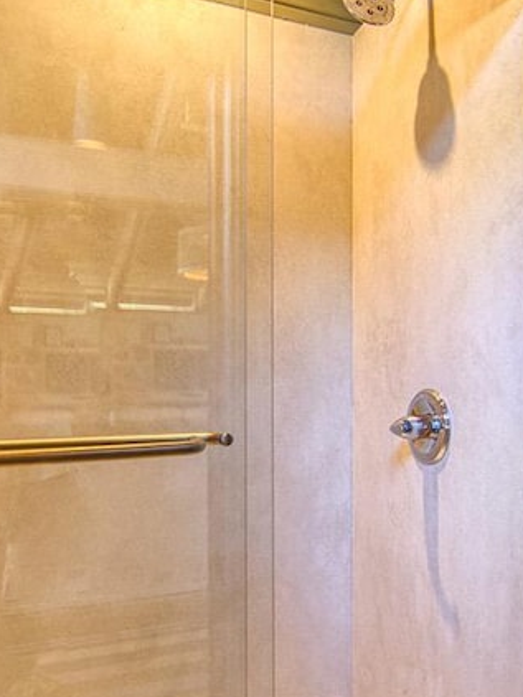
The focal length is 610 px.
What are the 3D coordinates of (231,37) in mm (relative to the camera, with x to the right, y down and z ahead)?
(-59, -764, 1728)

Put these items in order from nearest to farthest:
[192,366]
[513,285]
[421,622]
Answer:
[513,285]
[421,622]
[192,366]

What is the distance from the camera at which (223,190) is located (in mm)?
1724

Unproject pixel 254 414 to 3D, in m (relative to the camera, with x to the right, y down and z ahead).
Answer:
(-0.01, 0.20, 1.72)

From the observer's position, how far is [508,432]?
118 cm

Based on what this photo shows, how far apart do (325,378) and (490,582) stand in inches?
32.8

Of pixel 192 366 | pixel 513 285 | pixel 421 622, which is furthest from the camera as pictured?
pixel 192 366

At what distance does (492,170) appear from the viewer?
4.23 ft

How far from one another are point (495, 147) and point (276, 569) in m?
1.24

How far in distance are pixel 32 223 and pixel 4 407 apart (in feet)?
1.49

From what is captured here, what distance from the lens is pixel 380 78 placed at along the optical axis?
1823 mm

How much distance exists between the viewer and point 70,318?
5.44 ft

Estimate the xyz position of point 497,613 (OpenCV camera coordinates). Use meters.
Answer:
(0.49, 0.55, 1.16)

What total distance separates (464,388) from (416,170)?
584 millimetres

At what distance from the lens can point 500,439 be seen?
1200 mm

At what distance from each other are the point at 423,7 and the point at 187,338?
988mm

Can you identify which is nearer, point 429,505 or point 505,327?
point 505,327

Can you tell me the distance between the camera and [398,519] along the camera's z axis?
1.58m

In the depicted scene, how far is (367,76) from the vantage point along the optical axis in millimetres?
1900

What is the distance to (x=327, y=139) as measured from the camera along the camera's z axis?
1.95 m

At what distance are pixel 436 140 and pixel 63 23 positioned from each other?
0.95m

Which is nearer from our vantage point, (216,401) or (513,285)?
(513,285)

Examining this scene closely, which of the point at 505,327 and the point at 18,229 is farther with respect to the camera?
the point at 18,229
